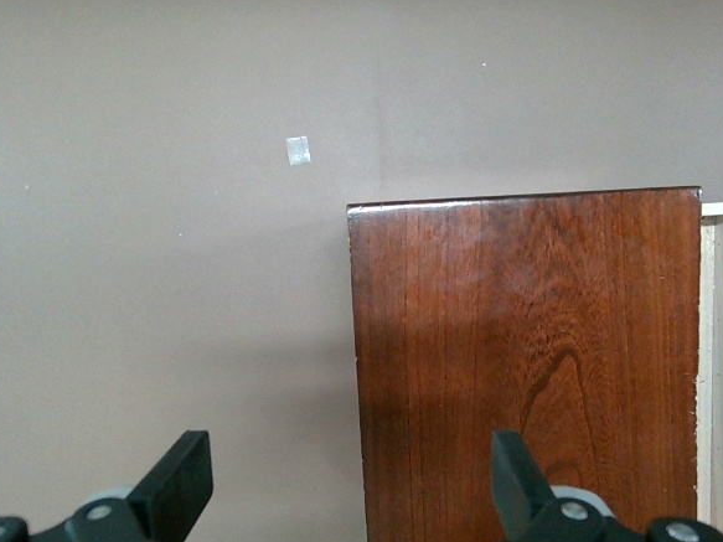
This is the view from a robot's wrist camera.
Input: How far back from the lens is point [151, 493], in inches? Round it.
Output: 5 in
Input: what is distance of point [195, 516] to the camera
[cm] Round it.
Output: 14 cm
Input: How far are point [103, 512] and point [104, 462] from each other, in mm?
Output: 562 mm
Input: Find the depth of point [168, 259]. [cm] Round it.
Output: 55 cm
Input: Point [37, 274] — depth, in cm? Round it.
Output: 56 cm
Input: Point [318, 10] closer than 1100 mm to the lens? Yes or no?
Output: yes
